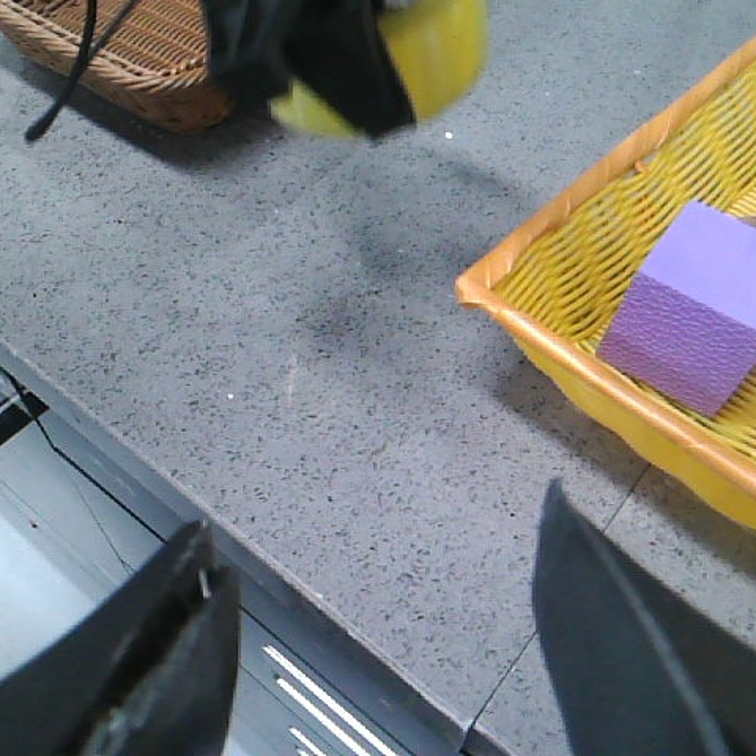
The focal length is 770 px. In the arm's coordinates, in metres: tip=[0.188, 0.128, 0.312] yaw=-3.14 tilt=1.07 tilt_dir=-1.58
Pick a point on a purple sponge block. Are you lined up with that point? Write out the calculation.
Purple sponge block: at (707, 303)
Going straight down, the gripper lands: below the picture
Offset right in the picture ≈ 0.136 m
Offset up in the picture ≈ 0.172 m
Picture right, in the arm's axes = (cos(yaw), sin(yaw)) = (cos(-3.14), sin(-3.14)) = (-1.000, -0.002)
Picture up, in the arm's axes = (-sin(yaw), cos(yaw)) = (0.002, -1.000)
Move = offset right × picture right + offset up × picture up = 0.136 × (-1.000, -0.002) + 0.172 × (0.002, -1.000) = (-0.136, -0.172) m
Target = tip + move = (0.188, 0.128) + (-0.136, -0.172) = (0.052, -0.044) m
Length of the move = √((-0.136)² + (-0.172)²) = 0.219 m
Lined up (within 0.02 m)? 0.219 ≥ 0.02, so no
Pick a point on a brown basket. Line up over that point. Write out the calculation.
Brown basket: at (140, 71)
Going straight down, the gripper lands: below the picture
Offset right in the picture ≈ -0.127 m
Offset up in the picture ≈ 0.357 m
Picture right, in the arm's axes = (cos(yaw), sin(yaw)) = (cos(-3.14), sin(-3.14)) = (-1.000, -0.002)
Picture up, in the arm's axes = (-sin(yaw), cos(yaw)) = (0.002, -1.000)
Move = offset right × picture right + offset up × picture up = -0.127 × (-1.000, -0.002) + 0.357 × (0.002, -1.000) = (0.128, -0.357) m
Target = tip + move = (0.188, 0.128) + (0.128, -0.357) = (0.316, -0.229) m
Length of the move = √(0.128² + (-0.357)²) = 0.379 m
Lined up to begin with (within 0.02 m)? 0.379 ≥ 0.02, so no
